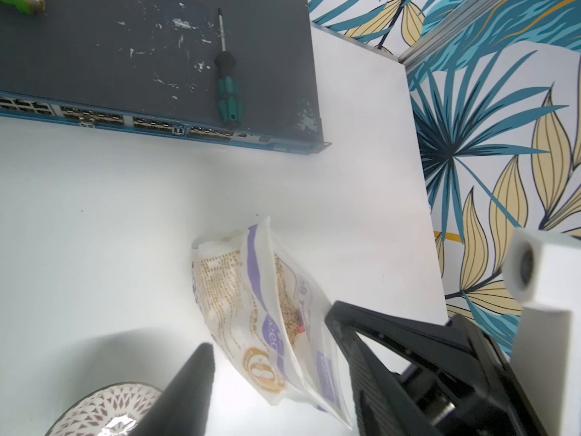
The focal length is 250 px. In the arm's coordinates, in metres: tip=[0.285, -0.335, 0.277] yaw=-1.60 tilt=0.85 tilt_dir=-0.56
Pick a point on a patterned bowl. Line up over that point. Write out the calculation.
Patterned bowl: pixel (107, 413)
Where the gripper would land: (176, 297)
Gap right in the image ~ -0.059 m
Gap up in the image ~ -0.100 m
Image right, in the arm's axes = (cos(yaw), sin(yaw)) = (cos(-1.60), sin(-1.60)) = (-0.029, -1.000)
Image up, in the arm's axes = (-sin(yaw), cos(yaw)) = (1.000, -0.029)
Move = gap right * image right + gap up * image up = -0.059 * (-0.029, -1.000) + (-0.100) * (1.000, -0.029) = (-0.098, 0.062) m
Goal = tip + move = (0.285, -0.335) + (-0.098, 0.062) = (0.187, -0.273) m
Distance to move = sqrt((-0.098)**2 + 0.062**2) = 0.116 m
Lined up before moving (within 0.02 m)? 0.116 >= 0.02, so no
